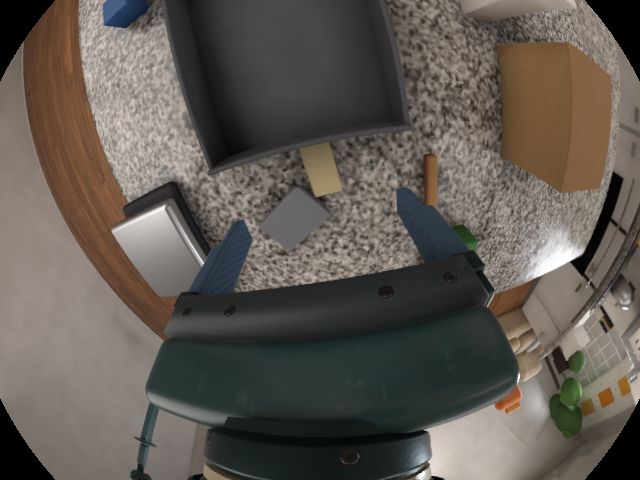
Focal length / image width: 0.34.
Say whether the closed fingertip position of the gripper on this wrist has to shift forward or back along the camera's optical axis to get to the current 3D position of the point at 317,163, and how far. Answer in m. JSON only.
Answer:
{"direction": "forward", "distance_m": 0.048}

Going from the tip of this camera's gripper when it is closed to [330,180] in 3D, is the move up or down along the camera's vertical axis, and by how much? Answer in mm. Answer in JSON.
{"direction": "up", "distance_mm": 42}

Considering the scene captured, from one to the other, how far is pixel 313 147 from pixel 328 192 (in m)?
0.050

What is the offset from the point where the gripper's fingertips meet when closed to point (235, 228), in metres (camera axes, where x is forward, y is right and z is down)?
(-0.008, -0.059, 0.010)

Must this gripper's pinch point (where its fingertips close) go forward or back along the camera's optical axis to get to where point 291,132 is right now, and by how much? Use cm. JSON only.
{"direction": "forward", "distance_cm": 3.0}

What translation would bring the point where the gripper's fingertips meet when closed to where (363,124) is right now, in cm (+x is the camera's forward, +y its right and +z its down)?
(1.4, 3.8, -8.2)

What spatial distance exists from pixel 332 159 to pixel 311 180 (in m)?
0.030

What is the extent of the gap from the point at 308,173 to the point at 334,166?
0.087 ft

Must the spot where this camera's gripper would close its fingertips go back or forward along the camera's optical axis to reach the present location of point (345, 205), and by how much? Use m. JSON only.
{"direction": "forward", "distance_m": 0.081}

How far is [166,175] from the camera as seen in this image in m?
0.205

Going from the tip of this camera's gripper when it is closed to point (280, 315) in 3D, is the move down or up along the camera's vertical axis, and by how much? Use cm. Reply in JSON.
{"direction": "down", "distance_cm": 4.0}

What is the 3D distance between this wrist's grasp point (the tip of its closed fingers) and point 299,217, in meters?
0.082

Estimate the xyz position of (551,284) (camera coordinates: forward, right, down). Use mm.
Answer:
(1422, 2709, 521)

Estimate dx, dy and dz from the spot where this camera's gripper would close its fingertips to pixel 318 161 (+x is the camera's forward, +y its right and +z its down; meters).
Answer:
(0.047, -0.001, -0.058)

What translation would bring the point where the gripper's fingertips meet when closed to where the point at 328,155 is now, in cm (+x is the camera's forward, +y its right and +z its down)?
(4.3, 0.8, -6.3)

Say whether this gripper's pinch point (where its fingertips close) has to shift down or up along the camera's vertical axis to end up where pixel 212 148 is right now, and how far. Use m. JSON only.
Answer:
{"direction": "up", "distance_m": 0.063}

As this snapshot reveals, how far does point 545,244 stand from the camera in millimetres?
267

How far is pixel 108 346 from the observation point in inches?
62.74

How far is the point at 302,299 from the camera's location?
6.3 centimetres

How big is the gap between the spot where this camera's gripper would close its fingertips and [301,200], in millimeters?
73
